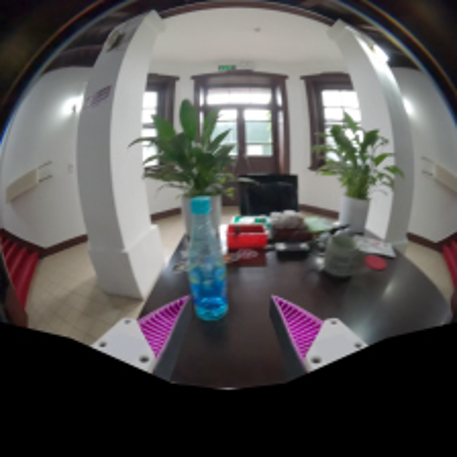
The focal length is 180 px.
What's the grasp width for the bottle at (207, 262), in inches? approximately 2.3 inches
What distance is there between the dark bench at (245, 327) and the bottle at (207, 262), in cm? approximately 16.2 centimetres
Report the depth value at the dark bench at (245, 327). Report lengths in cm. approximately 31.3 centimetres
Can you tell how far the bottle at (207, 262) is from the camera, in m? approximately 0.278 metres
